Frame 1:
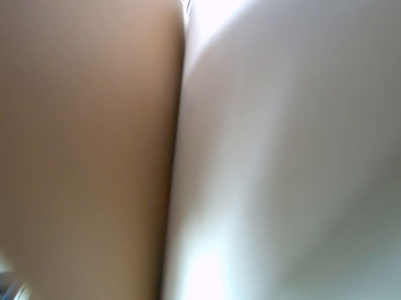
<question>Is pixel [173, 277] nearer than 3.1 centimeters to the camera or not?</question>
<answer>no</answer>
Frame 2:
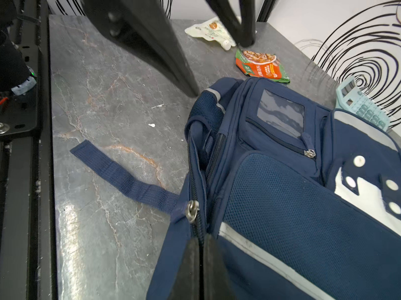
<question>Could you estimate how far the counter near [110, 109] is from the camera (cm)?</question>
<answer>about 28.2 centimeters</answer>
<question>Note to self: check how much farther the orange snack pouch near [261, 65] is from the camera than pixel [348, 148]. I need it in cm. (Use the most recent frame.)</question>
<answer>about 20.2 centimeters</answer>
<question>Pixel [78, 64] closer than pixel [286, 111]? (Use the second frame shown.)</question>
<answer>no</answer>
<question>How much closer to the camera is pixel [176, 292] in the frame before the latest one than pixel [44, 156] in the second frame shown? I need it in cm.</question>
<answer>15.8 centimeters</answer>
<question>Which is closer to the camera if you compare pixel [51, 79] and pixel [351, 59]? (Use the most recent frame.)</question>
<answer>pixel [51, 79]</answer>
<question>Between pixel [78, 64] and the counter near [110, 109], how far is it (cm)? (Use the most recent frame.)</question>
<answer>about 13.2 centimeters</answer>
